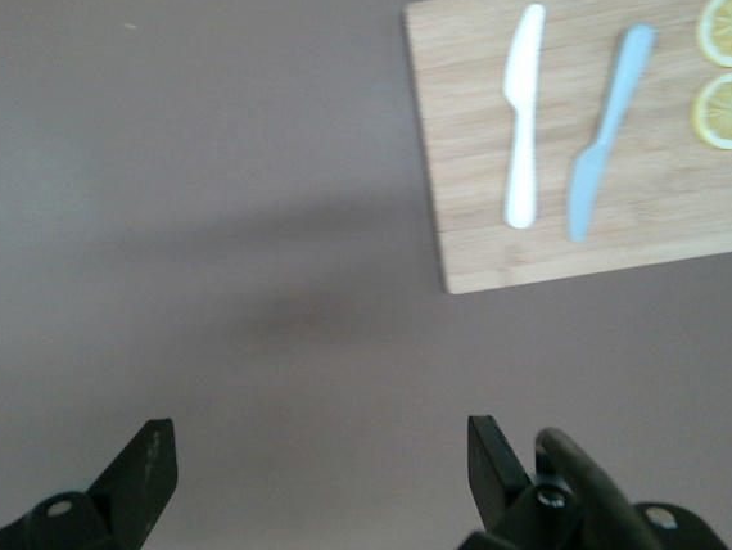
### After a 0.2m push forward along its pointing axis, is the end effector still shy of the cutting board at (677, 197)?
Yes.

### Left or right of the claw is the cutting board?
Going by the photo, right.

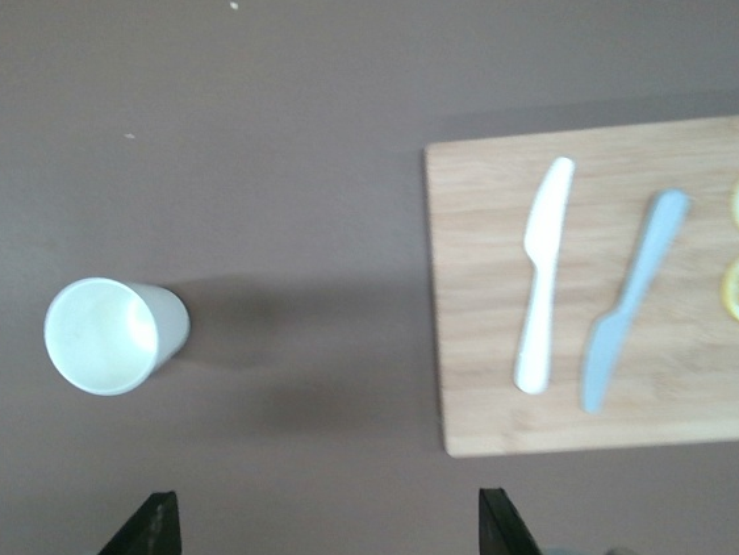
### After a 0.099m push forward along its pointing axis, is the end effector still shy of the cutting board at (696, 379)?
Yes.

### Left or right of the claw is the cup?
Going by the photo, left.

